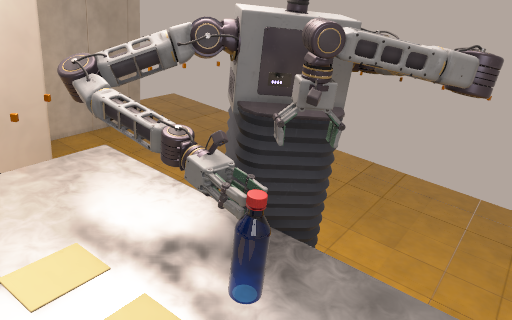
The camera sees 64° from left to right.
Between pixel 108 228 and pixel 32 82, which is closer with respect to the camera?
pixel 108 228

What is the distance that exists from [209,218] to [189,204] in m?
0.08

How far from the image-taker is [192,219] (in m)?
1.02

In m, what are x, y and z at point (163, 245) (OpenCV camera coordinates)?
(-0.205, 0.189, 0.910)

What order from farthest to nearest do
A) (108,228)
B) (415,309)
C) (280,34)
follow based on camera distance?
(280,34), (108,228), (415,309)

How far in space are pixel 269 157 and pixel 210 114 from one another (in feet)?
11.00

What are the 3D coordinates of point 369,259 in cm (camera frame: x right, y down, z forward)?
(66.0, 57.8, 238.8)

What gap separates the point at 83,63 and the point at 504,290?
7.826ft

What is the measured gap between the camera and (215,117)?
438.5 centimetres

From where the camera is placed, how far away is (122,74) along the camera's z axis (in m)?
1.12

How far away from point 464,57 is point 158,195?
808 mm

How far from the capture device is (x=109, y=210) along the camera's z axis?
1.01 meters

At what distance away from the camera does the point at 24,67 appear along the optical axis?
2523 mm

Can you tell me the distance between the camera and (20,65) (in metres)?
2.50

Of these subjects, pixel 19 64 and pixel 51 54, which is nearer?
pixel 19 64

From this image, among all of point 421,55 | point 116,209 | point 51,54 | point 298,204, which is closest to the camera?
point 421,55

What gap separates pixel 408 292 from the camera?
2.16 m

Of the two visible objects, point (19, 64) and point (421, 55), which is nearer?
point (421, 55)

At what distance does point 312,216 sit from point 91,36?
285.1 centimetres

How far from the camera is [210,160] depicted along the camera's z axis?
0.82 meters

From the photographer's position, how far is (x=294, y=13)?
1143 millimetres

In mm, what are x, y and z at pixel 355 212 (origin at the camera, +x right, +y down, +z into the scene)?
(695, 366, 2869)

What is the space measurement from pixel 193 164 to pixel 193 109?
3.82m
